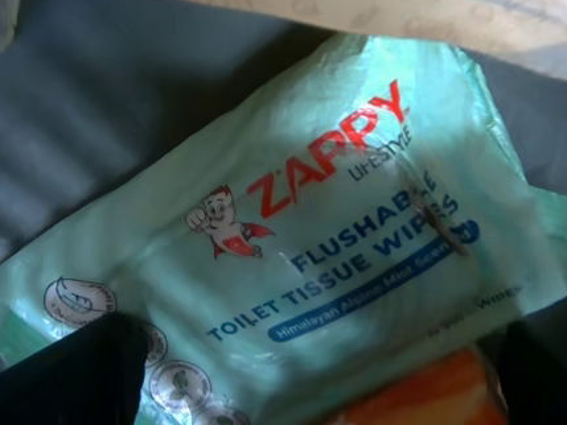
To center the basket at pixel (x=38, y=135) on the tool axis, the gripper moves 5.8 cm to the left and 4.3 cm up.
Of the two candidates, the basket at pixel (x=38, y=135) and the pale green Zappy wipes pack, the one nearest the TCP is the pale green Zappy wipes pack.
